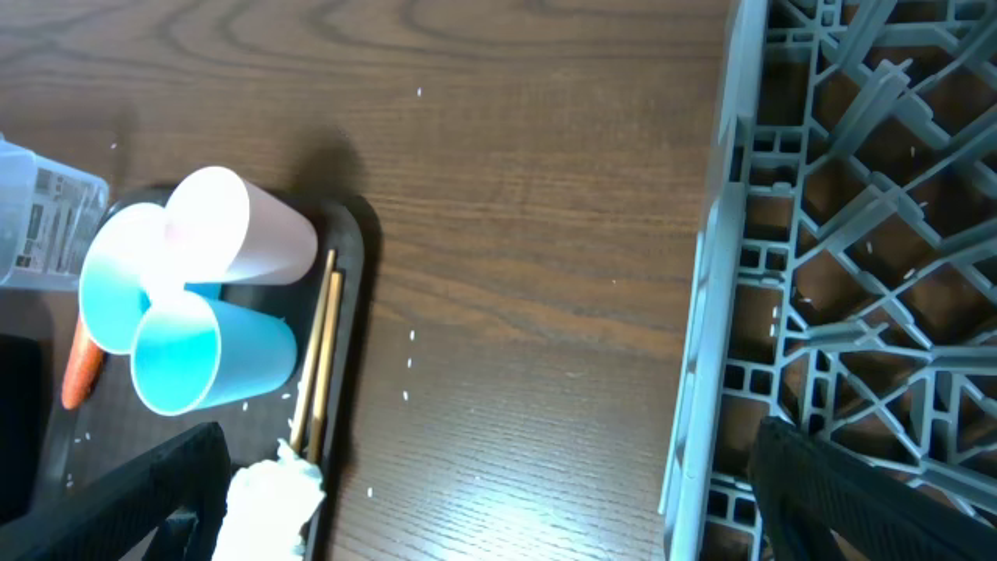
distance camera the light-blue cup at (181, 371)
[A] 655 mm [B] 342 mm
[B]

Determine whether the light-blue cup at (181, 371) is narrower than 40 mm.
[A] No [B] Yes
[A]

